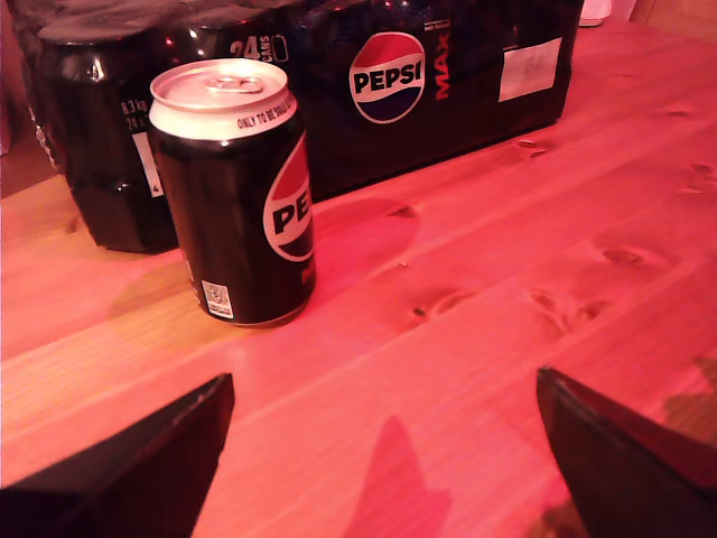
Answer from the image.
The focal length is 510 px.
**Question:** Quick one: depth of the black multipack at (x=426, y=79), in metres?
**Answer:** 0.345 m

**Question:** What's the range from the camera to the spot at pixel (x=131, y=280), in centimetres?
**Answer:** 28.6 cm

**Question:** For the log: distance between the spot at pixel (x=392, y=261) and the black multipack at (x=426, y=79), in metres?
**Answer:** 0.135 m

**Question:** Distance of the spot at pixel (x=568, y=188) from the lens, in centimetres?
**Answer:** 36.5 cm

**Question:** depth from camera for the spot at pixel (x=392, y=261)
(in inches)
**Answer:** 11.8 in

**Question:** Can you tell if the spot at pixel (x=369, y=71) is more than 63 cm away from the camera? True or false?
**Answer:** false

